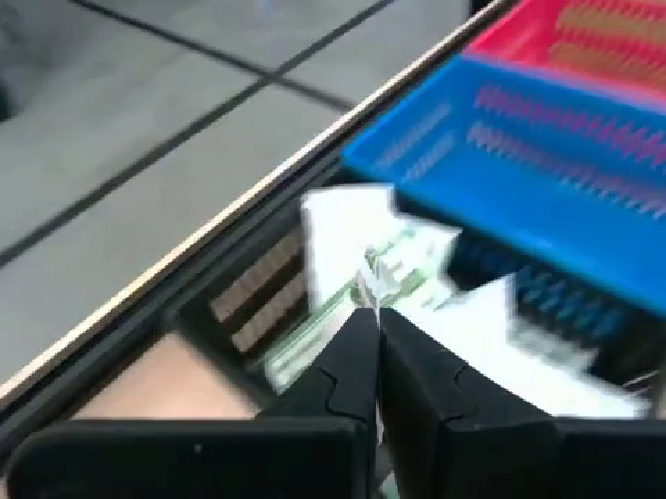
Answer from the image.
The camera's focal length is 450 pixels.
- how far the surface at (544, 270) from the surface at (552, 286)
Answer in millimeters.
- Roughly 7 mm in a straight line.
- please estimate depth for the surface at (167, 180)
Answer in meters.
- About 1.73 m from the camera.
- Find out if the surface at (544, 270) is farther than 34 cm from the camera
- No
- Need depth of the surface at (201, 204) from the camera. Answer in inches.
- Around 63 in.
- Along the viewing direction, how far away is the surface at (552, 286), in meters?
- 0.17 m, roughly.
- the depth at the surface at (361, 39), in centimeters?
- 224 cm or so.
